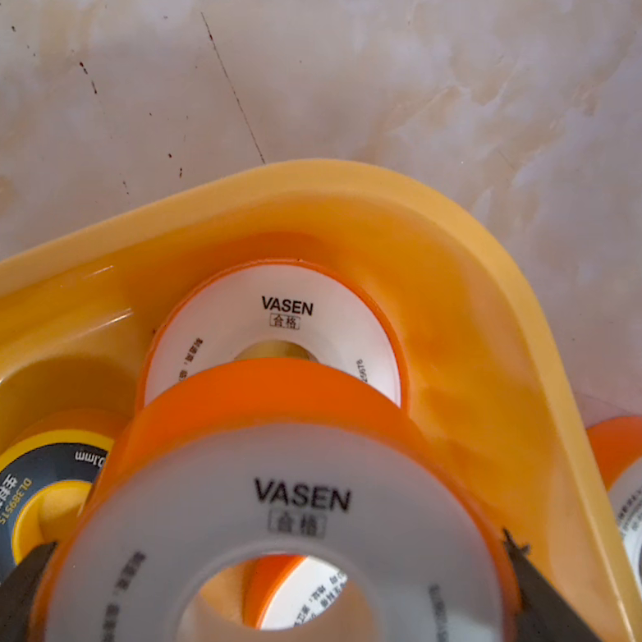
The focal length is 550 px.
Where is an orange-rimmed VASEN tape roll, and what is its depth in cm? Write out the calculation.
Pixel: (268, 458)
Endpoints: (48, 568), (511, 568)
Span in the image = 511 - 48 = 463 px
Physical span ≈ 6.1 cm
Distance = focal length × physical span / span in the image = 550 × 6.1 / 463 = 7.2 cm
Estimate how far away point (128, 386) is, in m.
0.159
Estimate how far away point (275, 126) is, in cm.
16.5
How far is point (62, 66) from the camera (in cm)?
15.9
